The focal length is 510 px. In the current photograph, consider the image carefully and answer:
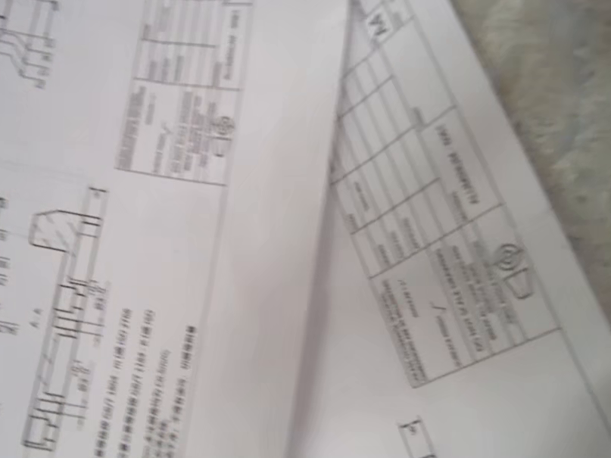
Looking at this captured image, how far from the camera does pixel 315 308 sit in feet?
0.500

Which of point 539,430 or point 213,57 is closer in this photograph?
point 539,430

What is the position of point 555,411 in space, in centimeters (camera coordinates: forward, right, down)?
(11.8, 5.9, 4.1)

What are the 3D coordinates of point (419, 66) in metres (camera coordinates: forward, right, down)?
(0.146, 0.031, -0.040)

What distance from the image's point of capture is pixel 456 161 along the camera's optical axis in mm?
137

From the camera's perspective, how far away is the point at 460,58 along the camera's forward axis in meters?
0.140

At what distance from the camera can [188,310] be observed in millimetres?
147

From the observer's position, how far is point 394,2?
0.497 feet

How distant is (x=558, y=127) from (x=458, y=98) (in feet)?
0.084

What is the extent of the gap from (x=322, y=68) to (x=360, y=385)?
88mm

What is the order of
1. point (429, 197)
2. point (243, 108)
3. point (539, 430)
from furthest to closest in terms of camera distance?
point (243, 108) → point (429, 197) → point (539, 430)

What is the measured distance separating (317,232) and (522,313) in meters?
0.060

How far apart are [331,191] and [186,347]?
0.198 ft

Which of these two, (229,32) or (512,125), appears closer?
(512,125)

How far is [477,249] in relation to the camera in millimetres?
132

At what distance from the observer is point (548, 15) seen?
13.1 centimetres

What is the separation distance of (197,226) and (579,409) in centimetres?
11.0

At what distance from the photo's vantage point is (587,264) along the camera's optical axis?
119mm

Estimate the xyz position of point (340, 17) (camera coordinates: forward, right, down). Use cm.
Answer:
(15.9, 1.0, -5.7)

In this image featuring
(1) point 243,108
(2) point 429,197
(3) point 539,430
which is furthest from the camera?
(1) point 243,108

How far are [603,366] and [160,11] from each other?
0.155m

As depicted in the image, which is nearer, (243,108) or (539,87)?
(539,87)

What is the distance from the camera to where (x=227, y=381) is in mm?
144
